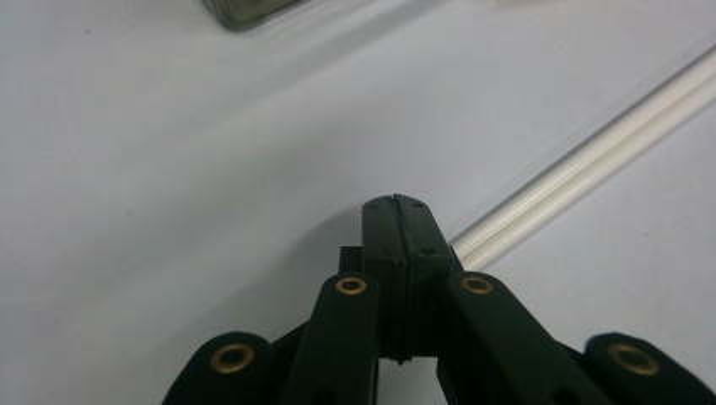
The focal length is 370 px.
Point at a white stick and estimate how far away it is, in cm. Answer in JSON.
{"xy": [679, 98], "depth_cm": 14.6}
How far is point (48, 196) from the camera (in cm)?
11.8
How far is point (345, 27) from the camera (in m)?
0.148
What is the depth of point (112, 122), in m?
0.128
